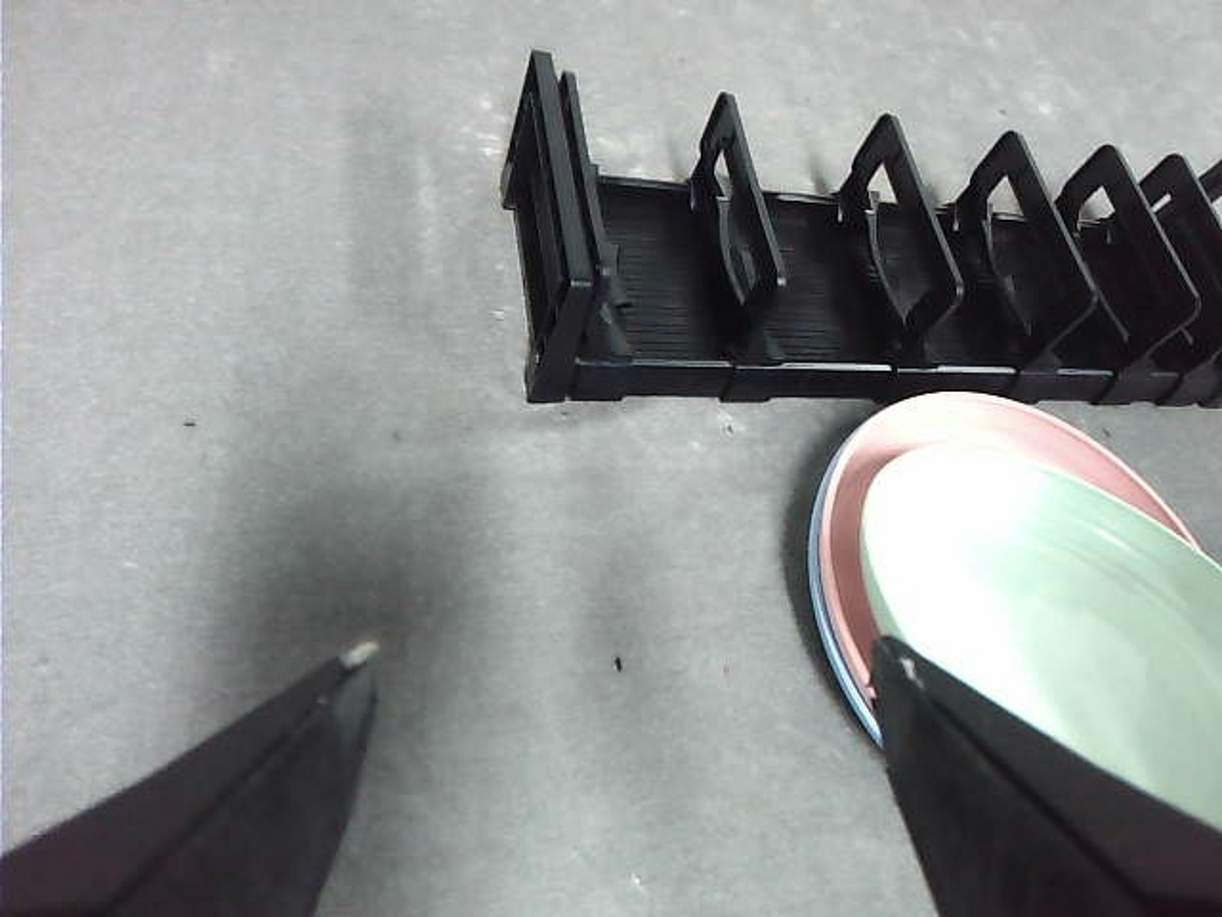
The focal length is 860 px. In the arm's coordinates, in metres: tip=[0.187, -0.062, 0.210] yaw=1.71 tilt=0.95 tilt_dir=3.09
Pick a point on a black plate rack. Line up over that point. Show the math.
Black plate rack: at (858, 289)
Spot straight below the gripper: (472, 863)
Offset right in the picture ≈ 0.167 m
Offset up in the picture ≈ 0.269 m
Picture right, in the arm's axes = (cos(yaw), sin(yaw)) = (cos(1.71), sin(1.71)) = (-0.139, 0.990)
Picture up, in the arm's axes = (-sin(yaw), cos(yaw)) = (-0.990, -0.139)
Move = offset right × picture right + offset up × picture up = 0.167 × (-0.139, 0.990) + 0.269 × (-0.990, -0.139) = (-0.290, 0.128) m
Target = tip + move = (0.187, -0.062) + (-0.290, 0.128) = (-0.103, 0.066) m
Length of the move = √((-0.290)² + 0.128²) = 0.317 m
Lined up to begin with (within 0.02 m)? 0.317 ≥ 0.02, so no
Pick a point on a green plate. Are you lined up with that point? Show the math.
Green plate: at (1051, 591)
Spot straight below the gripper: (472, 863)
Offset right in the picture ≈ 0.250 m
Offset up in the picture ≈ 0.122 m
Picture right, in the arm's axes = (cos(yaw), sin(yaw)) = (cos(1.71), sin(1.71)) = (-0.139, 0.990)
Picture up, in the arm's axes = (-sin(yaw), cos(yaw)) = (-0.990, -0.139)
Move = offset right × picture right + offset up × picture up = 0.250 × (-0.139, 0.990) + 0.122 × (-0.990, -0.139) = (-0.156, 0.231) m
Target = tip + move = (0.187, -0.062) + (-0.156, 0.231) = (0.031, 0.169) m
Length of the move = √((-0.156)² + 0.231²) = 0.279 m
Lined up (within 0.02 m)? 0.279 ≥ 0.02, so no
